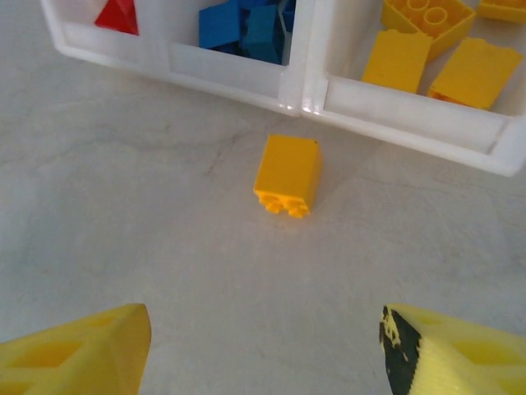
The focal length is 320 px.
Prompt: Shifting my gaze from the blue lego located at <264, 41> to the yellow lego brick located at <472, 80> in this shot, do my eyes move right or left?
Response: right

Prompt: Sweeping your eyes across the image from left to right, which do you reach first, the blue lego located at <264, 41> or the yellow lego brick located at <472, 80>?
Response: the blue lego

